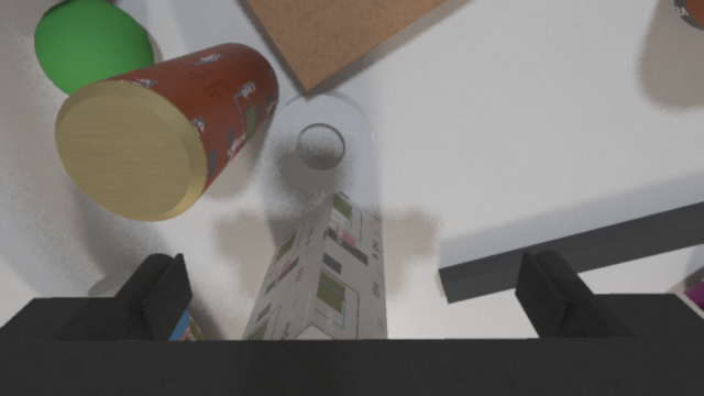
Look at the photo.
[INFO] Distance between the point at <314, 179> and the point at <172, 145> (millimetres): 135
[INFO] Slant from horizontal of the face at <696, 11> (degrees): 90
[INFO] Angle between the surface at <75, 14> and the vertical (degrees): 40
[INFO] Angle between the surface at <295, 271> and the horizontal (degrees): 90
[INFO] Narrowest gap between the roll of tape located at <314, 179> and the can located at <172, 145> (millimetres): 4
